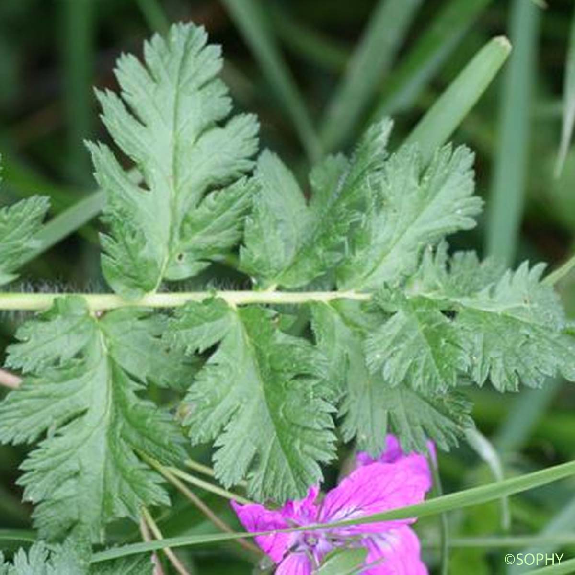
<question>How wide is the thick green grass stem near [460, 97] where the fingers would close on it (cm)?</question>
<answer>Around 0.4 centimeters across.</answer>
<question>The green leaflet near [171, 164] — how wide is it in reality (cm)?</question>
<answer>Looks like 2.0 centimeters.</answer>
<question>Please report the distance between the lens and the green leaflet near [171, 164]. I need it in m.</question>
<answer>Roughly 0.233 meters from the viewpoint.</answer>
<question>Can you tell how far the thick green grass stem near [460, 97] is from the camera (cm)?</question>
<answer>Estimated at 26.5 centimeters.</answer>
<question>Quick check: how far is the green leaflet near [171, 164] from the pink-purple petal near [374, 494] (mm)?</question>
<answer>Close to 49 millimeters.</answer>
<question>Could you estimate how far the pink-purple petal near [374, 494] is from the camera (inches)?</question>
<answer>The depth is 9.2 inches.</answer>
